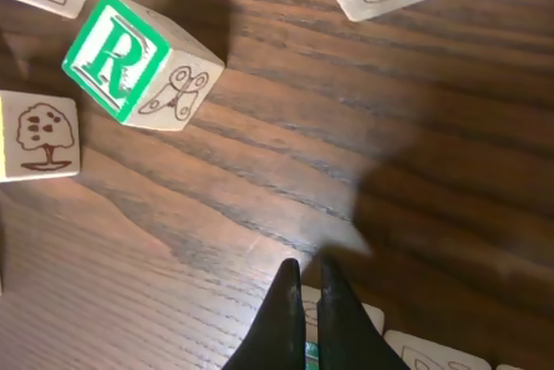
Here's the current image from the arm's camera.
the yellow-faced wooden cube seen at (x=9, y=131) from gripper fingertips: 10.8 cm.
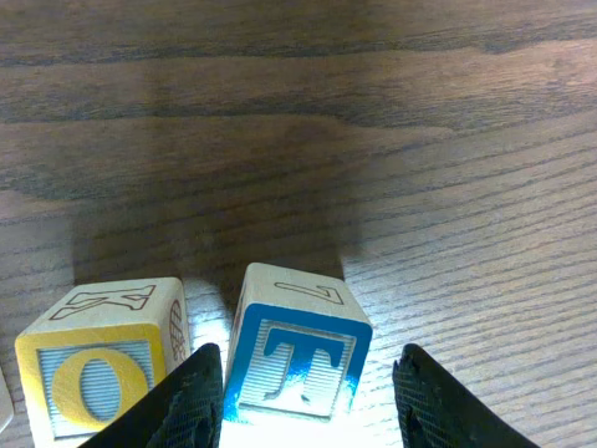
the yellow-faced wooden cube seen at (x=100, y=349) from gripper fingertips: 4.5 cm.
